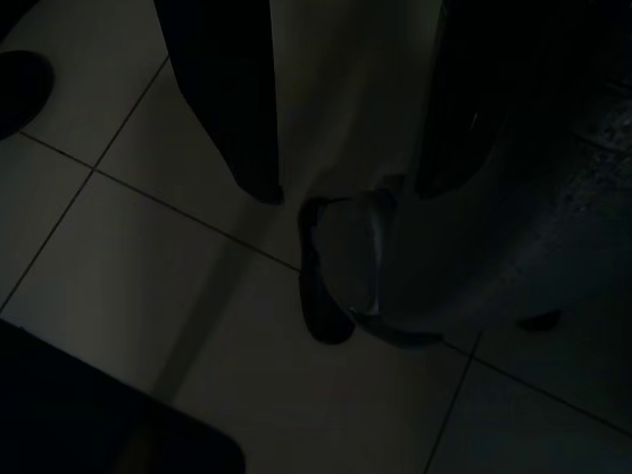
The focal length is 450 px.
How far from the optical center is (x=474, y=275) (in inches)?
7.01

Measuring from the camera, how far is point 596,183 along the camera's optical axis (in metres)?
0.106

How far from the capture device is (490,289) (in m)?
0.176

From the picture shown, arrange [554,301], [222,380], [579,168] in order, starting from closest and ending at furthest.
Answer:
[579,168]
[554,301]
[222,380]

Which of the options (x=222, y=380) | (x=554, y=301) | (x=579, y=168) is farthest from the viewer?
(x=222, y=380)

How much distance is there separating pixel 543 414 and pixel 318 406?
294 millimetres

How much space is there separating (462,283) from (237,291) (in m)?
0.443

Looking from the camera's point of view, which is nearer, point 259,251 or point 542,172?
point 542,172

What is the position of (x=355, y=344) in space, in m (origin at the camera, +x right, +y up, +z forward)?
(0.051, -0.141, 0.583)

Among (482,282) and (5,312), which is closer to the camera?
(482,282)

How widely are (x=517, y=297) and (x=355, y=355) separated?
1.406 feet

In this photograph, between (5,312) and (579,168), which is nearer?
(579,168)

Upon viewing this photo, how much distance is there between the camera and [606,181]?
10.6 centimetres

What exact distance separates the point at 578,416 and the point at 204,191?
58.5cm

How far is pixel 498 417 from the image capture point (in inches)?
22.51

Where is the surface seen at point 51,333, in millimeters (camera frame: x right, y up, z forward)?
(-345, -126, 575)

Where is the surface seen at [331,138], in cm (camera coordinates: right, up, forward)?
(2.2, 14.2, 65.2)

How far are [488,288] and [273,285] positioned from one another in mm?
442

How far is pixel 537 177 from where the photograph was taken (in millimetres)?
122

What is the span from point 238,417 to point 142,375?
0.134 metres

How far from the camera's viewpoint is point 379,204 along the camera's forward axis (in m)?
0.286

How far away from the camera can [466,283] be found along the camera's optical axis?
0.185 metres

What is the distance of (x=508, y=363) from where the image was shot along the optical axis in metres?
0.587
